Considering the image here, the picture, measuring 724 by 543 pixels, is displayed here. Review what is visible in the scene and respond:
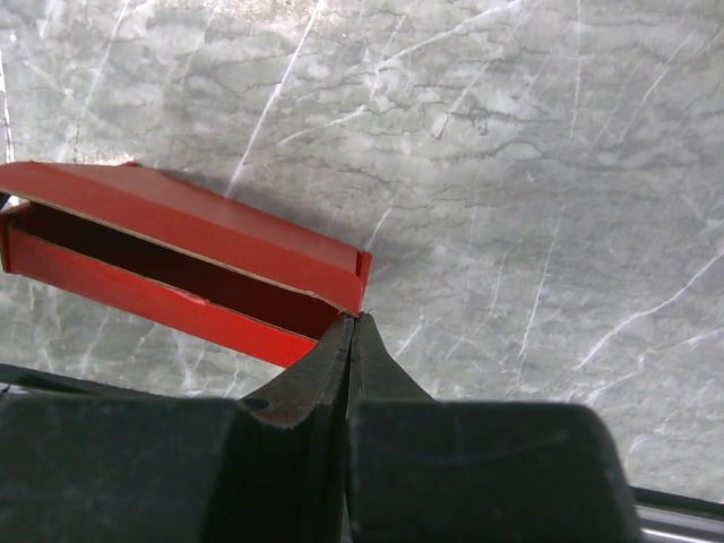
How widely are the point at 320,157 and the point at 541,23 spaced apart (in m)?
0.115

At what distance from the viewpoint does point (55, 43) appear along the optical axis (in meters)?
0.207

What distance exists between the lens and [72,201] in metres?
0.145

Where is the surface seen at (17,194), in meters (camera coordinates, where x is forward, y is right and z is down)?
(0.140, -0.112, -0.024)

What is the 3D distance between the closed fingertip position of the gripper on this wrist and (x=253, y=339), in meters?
0.040

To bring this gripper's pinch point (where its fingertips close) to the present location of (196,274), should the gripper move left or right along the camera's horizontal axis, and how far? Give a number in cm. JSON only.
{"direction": "left", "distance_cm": 5.8}

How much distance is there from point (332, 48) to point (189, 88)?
7.1 cm

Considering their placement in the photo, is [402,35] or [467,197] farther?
[467,197]

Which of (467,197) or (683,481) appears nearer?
(467,197)

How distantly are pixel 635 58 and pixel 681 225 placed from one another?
0.085 m

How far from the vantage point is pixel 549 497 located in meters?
0.029

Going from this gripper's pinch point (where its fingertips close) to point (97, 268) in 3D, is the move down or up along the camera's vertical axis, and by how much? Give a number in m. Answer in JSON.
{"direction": "up", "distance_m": 0.019}

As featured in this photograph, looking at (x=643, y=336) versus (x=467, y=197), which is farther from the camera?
(x=643, y=336)

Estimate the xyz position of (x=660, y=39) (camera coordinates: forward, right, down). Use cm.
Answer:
(19.1, 12.6, -10.0)

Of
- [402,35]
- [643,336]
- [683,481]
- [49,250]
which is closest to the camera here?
[49,250]

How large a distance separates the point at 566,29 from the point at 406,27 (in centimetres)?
6.9

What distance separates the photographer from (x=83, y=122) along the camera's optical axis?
22.0cm

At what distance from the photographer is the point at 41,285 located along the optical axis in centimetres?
25.6

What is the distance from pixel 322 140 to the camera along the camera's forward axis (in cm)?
21.6

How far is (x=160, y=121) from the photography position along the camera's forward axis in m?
0.217

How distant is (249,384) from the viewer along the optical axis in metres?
0.273

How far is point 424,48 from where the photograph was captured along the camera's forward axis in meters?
0.198

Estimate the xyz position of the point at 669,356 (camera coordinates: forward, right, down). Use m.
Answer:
(0.248, 0.168, 0.050)

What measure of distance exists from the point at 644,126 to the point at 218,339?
0.209 meters

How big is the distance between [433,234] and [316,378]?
15.2cm

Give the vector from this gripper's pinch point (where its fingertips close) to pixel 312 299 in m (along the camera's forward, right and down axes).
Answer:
(0.024, -0.017, -0.007)

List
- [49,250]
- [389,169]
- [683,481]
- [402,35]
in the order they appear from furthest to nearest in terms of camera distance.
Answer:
[683,481] > [389,169] > [402,35] > [49,250]
